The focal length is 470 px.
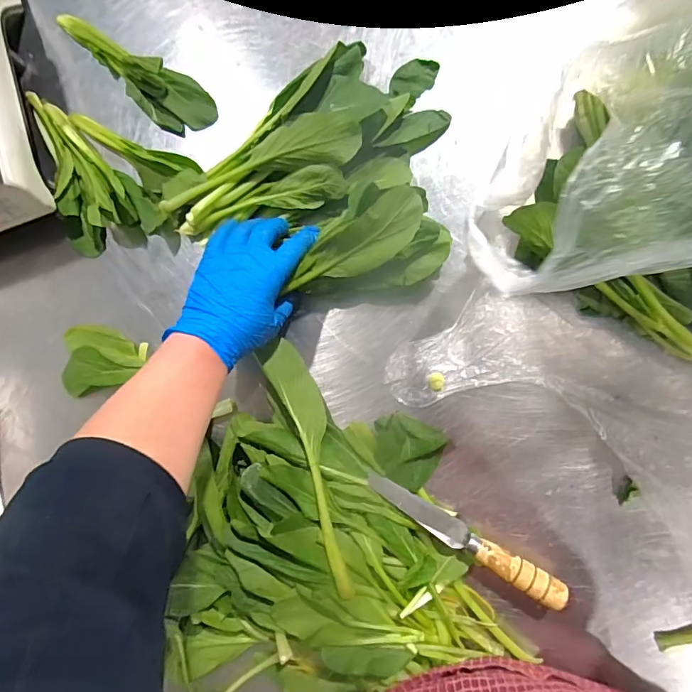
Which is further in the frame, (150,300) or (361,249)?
(150,300)

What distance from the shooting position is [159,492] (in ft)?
0.95

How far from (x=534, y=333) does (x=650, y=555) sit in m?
0.23

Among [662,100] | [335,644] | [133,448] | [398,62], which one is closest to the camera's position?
[662,100]

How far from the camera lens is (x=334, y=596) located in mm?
439

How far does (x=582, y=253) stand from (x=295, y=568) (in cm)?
36.3

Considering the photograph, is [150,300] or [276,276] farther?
[150,300]

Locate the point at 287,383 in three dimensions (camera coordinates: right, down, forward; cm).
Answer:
(-6.0, 3.8, 47.7)

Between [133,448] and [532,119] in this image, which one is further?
[532,119]

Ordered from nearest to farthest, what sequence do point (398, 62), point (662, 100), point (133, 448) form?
point (662, 100) < point (133, 448) < point (398, 62)

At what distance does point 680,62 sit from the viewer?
25.0 centimetres

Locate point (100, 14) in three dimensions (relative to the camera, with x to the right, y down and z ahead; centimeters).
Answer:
(-29.6, -40.0, 56.4)

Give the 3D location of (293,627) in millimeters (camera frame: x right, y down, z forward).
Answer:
(-49, 266, 441)

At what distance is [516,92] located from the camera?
1.504 ft

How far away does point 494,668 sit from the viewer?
13.69 inches

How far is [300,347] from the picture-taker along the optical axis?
1.647 feet

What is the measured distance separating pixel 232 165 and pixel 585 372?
412mm

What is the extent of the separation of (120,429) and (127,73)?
0.43 meters

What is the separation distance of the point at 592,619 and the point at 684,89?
0.46 metres

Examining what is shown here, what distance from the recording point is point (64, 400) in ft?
1.81

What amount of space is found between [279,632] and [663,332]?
0.45 meters

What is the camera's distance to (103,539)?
0.25 m

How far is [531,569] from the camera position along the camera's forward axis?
16.93 inches
